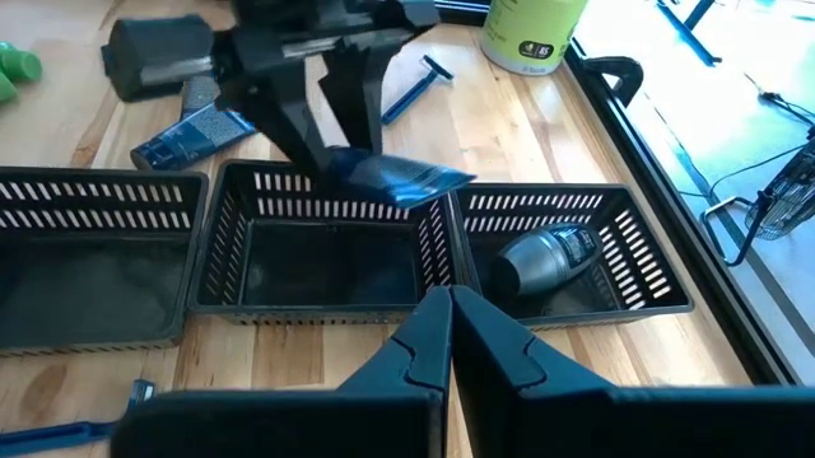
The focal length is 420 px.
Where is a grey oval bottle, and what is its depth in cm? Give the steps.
Position in the image: (546, 258)
Opposite edges: (534, 230), (557, 287)
Size in pixels = √((557 − 534)² + (287 − 230)²) = 61 px
True size ≈ 4.4 cm
Depth = focal length × true size / size in pixels = 420 × 4.4 / 61 = 30.3 cm
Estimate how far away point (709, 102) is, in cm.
226.7
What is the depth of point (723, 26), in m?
2.92
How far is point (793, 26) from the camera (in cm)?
312.6
